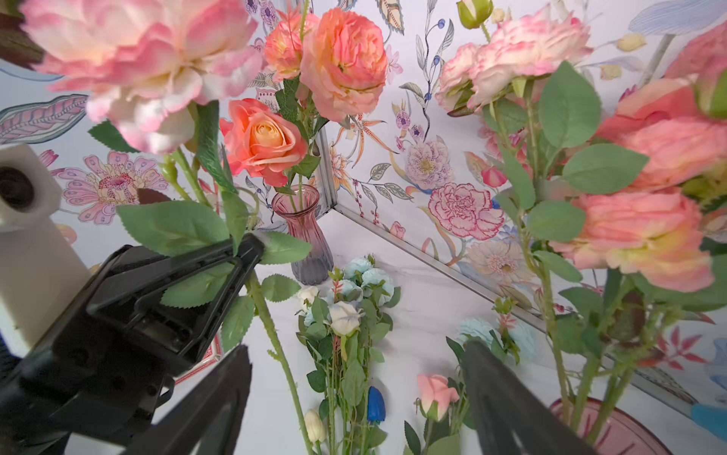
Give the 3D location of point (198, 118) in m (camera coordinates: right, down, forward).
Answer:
(-0.072, -0.043, 0.118)

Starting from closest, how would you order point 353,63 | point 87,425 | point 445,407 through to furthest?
1. point 87,425
2. point 353,63
3. point 445,407

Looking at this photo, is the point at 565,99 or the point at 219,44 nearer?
the point at 219,44

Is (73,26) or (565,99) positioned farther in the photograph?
(565,99)

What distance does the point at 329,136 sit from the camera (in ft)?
2.406

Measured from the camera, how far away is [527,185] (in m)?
0.183

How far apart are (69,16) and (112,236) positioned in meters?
0.588

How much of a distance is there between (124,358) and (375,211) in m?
0.645

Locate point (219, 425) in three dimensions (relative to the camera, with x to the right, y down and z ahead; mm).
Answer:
(-43, 61, 80)

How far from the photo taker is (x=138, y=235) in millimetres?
127

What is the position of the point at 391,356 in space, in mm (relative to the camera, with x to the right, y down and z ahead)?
(70, 247, 487)

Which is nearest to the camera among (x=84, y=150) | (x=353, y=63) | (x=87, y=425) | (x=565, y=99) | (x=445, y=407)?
(x=87, y=425)

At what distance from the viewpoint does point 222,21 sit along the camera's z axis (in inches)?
3.89

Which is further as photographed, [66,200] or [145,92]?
[66,200]

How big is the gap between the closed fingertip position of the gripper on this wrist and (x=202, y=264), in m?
0.100

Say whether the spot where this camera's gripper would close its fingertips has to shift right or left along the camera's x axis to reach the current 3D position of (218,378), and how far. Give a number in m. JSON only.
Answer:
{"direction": "left", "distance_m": 0.043}

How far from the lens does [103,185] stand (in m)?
0.471

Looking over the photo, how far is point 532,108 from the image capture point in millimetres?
178

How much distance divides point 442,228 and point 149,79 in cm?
57.2

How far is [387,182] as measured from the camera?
0.651m

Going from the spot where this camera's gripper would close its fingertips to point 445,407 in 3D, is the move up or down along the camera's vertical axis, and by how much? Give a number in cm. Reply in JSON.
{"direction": "down", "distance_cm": 21.6}

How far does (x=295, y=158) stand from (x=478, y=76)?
0.164 metres

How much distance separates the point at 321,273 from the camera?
1.911 ft

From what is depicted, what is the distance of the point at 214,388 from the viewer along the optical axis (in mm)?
77

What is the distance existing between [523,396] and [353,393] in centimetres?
40.5

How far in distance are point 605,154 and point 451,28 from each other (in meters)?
0.332

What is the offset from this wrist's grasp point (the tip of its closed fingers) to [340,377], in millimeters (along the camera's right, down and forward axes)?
(-25, 203, 340)
